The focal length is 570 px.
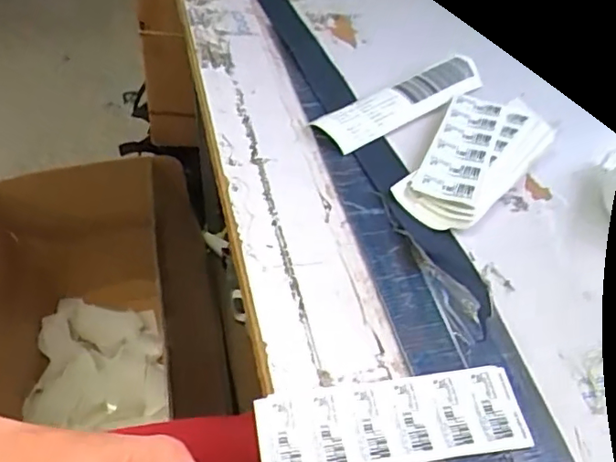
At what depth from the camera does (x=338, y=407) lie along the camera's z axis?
344 mm

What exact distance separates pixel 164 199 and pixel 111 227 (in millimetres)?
109

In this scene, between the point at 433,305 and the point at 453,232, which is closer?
the point at 433,305

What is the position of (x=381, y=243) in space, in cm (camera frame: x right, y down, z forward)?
(5.7, 1.0, 44.1)

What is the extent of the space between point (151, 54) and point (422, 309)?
29.04 inches

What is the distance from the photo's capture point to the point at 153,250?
1.086 m

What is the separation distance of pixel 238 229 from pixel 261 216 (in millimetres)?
25

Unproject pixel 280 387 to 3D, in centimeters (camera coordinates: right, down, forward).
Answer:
(-1.7, 9.8, 35.4)

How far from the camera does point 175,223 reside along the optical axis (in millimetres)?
1110

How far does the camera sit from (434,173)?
478mm

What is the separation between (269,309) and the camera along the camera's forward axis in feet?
1.308

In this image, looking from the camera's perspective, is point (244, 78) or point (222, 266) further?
point (222, 266)

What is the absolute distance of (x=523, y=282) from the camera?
0.425 m

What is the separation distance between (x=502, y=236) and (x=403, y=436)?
192mm

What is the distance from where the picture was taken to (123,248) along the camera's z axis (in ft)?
3.515

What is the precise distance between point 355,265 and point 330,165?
0.112m

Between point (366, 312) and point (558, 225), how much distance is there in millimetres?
186

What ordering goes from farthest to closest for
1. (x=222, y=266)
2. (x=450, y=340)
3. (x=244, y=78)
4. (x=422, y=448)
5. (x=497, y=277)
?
(x=222, y=266)
(x=244, y=78)
(x=497, y=277)
(x=450, y=340)
(x=422, y=448)

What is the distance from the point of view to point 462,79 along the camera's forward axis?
57.7 cm

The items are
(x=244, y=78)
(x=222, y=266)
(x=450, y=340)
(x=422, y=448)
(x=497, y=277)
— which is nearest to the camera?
(x=422, y=448)

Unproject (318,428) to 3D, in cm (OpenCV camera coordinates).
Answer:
(0.6, 11.7, 33.6)

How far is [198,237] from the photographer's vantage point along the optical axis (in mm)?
1123

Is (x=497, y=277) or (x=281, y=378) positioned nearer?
(x=281, y=378)
